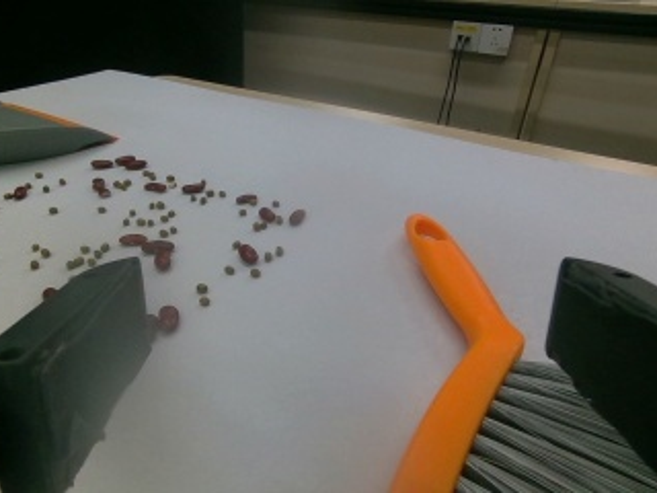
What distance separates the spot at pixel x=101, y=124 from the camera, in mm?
423
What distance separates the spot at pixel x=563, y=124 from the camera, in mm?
1333
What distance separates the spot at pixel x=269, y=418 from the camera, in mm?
159
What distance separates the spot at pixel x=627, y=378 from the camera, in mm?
68
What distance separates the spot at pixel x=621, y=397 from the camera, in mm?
70
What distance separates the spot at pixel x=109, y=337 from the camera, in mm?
74
